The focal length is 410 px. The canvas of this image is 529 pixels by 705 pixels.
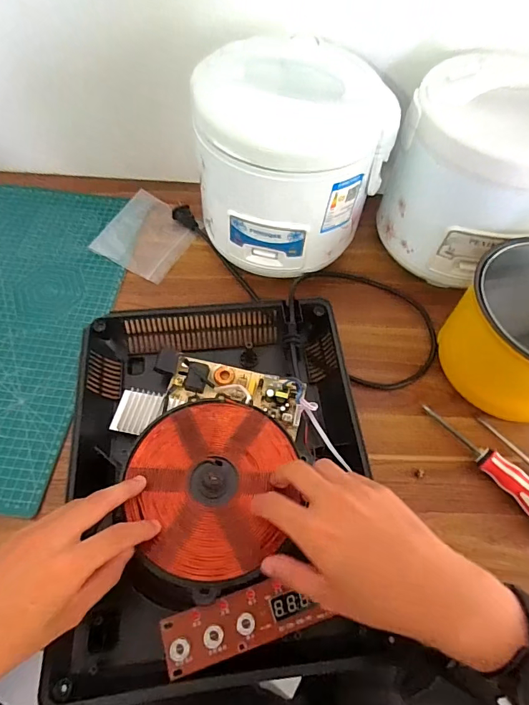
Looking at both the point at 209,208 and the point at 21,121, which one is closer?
the point at 209,208

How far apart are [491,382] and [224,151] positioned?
365mm

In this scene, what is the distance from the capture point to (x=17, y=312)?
1.688 feet

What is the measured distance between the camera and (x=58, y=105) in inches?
23.85

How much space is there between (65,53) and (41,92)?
0.210 ft

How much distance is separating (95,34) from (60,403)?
0.504m

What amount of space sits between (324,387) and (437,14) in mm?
882

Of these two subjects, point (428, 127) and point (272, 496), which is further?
point (428, 127)

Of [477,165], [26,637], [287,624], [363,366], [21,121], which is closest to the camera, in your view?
[26,637]

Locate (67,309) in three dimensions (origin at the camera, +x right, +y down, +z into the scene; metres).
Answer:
(-0.247, -0.054, 0.519)

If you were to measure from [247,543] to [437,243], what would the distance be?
1.291 ft

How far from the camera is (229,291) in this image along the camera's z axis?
0.545 m

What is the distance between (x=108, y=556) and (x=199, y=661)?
10.9cm

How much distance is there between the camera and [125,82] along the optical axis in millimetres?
597

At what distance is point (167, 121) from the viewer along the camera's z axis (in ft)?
2.023

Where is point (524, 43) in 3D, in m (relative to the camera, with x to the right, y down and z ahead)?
(0.523, -0.621, 0.835)

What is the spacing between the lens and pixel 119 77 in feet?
1.952

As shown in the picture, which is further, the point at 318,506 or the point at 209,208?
the point at 209,208

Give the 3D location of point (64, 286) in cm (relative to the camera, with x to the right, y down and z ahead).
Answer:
(-25.9, -8.5, 53.7)

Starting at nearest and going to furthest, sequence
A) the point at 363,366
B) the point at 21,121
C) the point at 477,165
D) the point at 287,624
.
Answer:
the point at 287,624 → the point at 477,165 → the point at 363,366 → the point at 21,121

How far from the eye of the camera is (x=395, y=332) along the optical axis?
0.524 m

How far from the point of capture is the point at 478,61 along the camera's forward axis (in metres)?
0.432

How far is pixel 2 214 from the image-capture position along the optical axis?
0.595 meters
